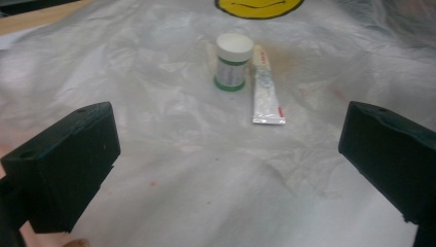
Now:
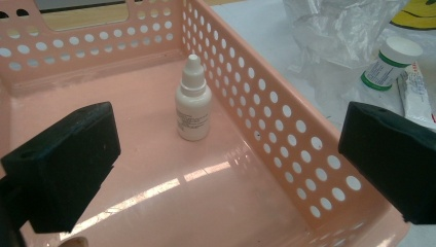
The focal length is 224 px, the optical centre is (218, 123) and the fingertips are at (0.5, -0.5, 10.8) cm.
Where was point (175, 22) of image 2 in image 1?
out of view
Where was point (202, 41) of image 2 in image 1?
out of view
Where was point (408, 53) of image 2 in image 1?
[239, 50]
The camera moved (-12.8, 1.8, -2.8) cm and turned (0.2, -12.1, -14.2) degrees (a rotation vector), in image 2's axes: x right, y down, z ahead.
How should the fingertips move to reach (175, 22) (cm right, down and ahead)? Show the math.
Match in image 1: out of view, so can't triangulate
Estimated depth ≈ 27.3 cm
Right of the camera ≈ -5.3 cm
Down from the camera ≈ -12.5 cm
From the fingertips = (right, down, depth) - fingertips = (-5.3, -12.5, 27.3) - (0.5, -0.5, 10.8) = (-5.8, -12.0, 16.5) cm
Between the fingers? no
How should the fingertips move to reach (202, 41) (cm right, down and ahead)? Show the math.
Match in image 1: out of view, so can't triangulate
Estimated depth ≈ 23.9 cm
Right of the camera = (x - centre x) * depth / focal length = (202 - 218) * 23.9 / 224 = -1.7 cm
Down from the camera = (y - centre y) * depth / focal length = (41 - 123) * 23.9 / 224 = -8.7 cm
From the fingertips = (right, down, depth) - fingertips = (-1.7, -8.7, 23.9) - (0.5, -0.5, 10.8) = (-2.2, -8.2, 13.1) cm
Between the fingers? no
